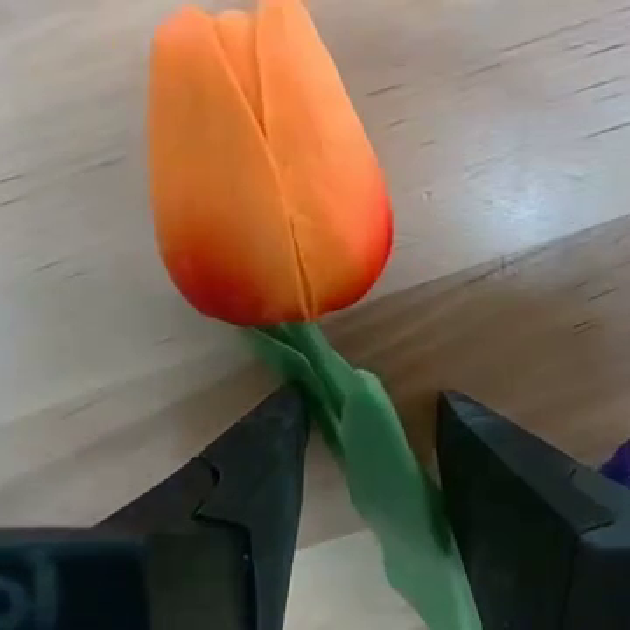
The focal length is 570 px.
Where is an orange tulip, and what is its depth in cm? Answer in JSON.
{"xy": [270, 193], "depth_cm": 7.9}
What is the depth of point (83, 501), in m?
0.099
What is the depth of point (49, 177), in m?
0.086
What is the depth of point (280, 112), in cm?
7.9
